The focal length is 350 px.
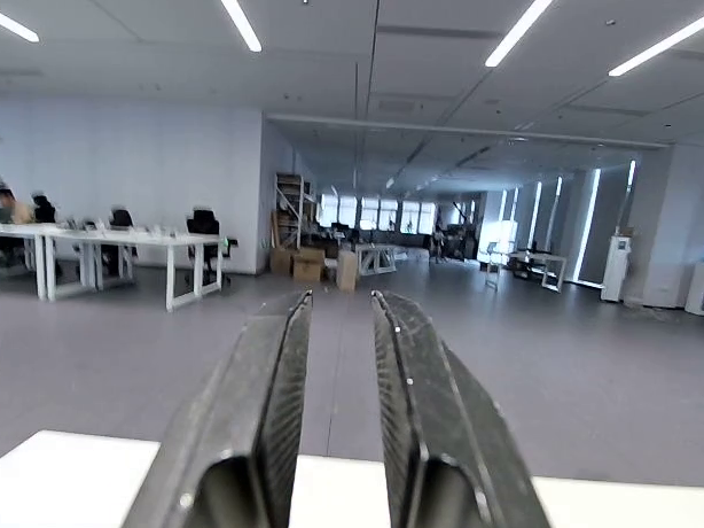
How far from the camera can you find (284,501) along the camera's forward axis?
62mm

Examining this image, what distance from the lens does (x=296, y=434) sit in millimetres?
69

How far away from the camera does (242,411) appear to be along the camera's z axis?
0.178 feet

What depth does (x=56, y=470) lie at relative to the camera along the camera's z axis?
0.382 m

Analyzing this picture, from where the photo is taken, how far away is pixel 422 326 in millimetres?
72

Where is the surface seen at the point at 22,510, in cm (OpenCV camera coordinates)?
(-32.9, 24.6, 32.2)

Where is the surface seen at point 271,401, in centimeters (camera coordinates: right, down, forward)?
(-1.4, 2.3, 5.7)

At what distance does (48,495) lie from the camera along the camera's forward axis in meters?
0.346

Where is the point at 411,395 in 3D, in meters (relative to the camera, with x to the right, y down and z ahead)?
(0.010, 0.022, 0.058)

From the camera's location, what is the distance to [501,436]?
0.174 ft

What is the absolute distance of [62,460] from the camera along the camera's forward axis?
1.300 ft

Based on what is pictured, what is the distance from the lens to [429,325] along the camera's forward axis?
0.073 m
